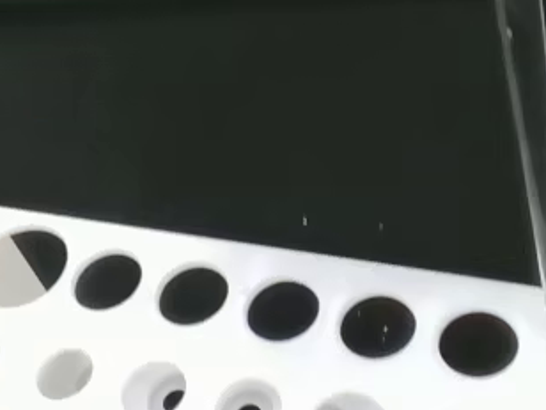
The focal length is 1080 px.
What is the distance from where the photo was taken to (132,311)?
1.060ft

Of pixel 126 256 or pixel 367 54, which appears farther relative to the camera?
pixel 367 54

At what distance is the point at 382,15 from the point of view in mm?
503

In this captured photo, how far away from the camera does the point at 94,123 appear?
494 millimetres

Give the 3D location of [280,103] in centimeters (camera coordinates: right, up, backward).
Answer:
(0.4, 4.5, -48.1)

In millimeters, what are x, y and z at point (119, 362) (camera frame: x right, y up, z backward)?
(-44, -45, -314)

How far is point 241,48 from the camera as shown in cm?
50.6

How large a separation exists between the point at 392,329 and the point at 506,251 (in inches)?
3.76

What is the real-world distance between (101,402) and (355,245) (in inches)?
5.94

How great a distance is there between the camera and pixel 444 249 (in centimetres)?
42.0

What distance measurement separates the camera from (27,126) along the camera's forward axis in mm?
501

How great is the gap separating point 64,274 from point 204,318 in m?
0.046

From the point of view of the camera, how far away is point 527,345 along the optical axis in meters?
0.292

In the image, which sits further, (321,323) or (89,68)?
(89,68)

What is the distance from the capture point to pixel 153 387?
1.028 ft

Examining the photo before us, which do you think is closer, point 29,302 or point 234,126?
point 29,302

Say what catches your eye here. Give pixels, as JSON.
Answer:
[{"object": "glass rod", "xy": [527, 125]}]

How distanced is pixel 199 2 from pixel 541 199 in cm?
33.1
